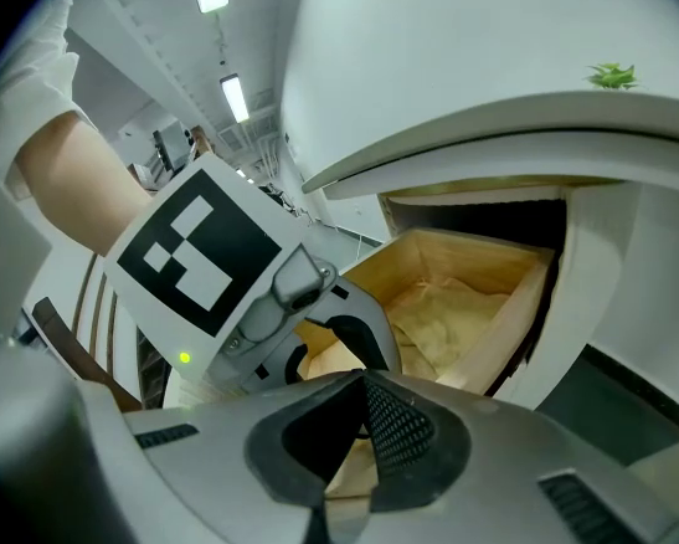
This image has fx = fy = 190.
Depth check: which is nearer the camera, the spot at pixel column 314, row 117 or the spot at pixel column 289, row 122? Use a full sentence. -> In this photo, of the spot at pixel column 314, row 117 and the spot at pixel column 289, row 122, the one closer to the camera is the spot at pixel column 314, row 117.
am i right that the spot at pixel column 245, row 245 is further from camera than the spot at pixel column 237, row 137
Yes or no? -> no
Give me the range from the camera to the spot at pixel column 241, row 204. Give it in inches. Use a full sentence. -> The camera depth at the spot at pixel column 241, row 204 is 3.5 in.
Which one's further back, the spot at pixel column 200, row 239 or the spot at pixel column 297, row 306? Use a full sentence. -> Of the spot at pixel column 200, row 239 and the spot at pixel column 297, row 306, the more distant from the viewpoint is the spot at pixel column 297, row 306.
